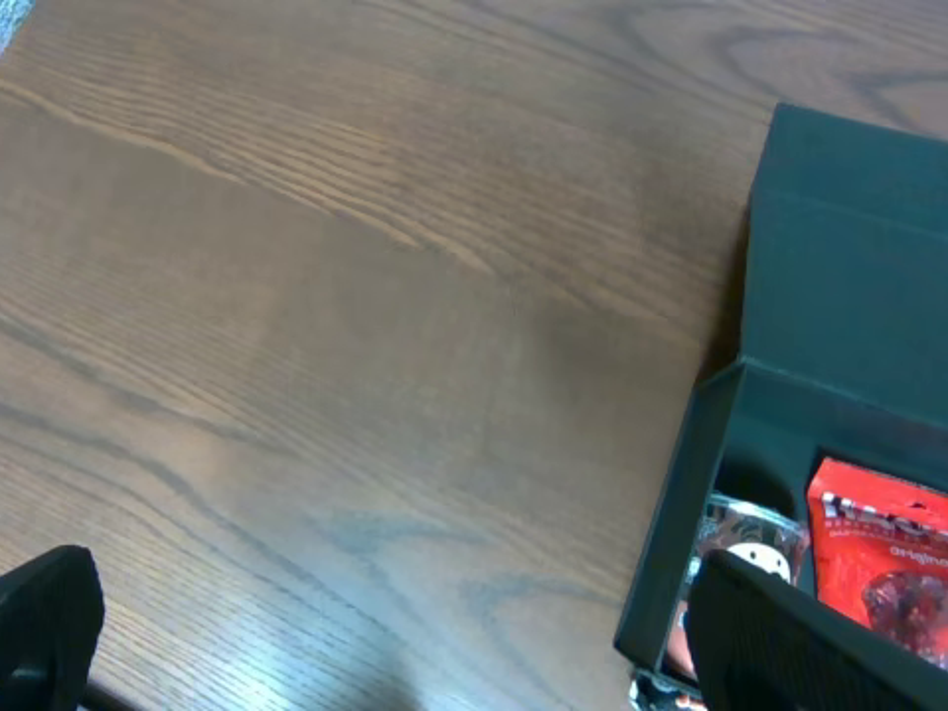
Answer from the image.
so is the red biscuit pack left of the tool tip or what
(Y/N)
N

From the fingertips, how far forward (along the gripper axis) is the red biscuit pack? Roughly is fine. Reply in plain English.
The forward distance from the fingertips along the tool axis to the red biscuit pack is 0.21 meters.

